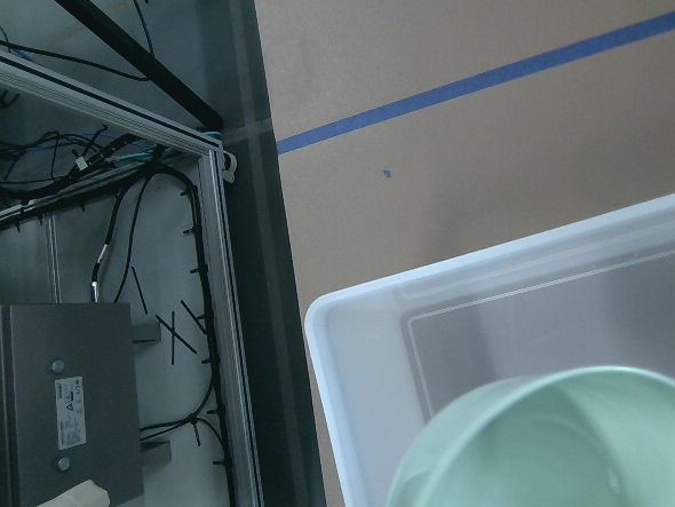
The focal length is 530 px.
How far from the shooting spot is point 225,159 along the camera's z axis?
1.407m

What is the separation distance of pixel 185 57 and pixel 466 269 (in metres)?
1.514

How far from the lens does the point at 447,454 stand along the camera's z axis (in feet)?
0.553

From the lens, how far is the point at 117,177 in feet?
4.702

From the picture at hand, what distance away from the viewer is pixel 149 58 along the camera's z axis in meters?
1.258

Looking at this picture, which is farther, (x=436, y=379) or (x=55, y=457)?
(x=55, y=457)

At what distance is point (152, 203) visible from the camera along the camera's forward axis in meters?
1.390

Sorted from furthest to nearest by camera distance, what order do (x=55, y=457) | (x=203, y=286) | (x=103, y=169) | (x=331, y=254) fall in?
(x=103, y=169) > (x=203, y=286) > (x=55, y=457) > (x=331, y=254)

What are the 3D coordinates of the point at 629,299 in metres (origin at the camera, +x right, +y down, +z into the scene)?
(0.156, 0.024, 0.280)

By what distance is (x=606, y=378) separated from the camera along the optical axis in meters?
0.199

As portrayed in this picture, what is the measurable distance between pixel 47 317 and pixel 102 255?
0.393 m

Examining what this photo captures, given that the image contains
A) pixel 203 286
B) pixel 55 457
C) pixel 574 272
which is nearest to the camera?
pixel 574 272

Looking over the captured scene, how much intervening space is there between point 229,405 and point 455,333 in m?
1.034

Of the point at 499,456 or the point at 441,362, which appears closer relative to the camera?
the point at 499,456

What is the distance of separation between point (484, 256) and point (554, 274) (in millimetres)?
100

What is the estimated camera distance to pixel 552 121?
305 mm

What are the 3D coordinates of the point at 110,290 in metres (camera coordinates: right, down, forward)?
(-0.608, 0.098, 1.438)

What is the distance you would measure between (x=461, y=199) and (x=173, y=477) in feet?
4.086

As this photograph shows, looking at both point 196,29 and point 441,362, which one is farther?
point 196,29

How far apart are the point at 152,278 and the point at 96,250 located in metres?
0.217

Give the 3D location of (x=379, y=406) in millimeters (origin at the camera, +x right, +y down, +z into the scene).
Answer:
(26, 96, 332)

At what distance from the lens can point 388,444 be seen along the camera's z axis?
12.97 inches

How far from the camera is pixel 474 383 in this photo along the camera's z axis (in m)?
0.312
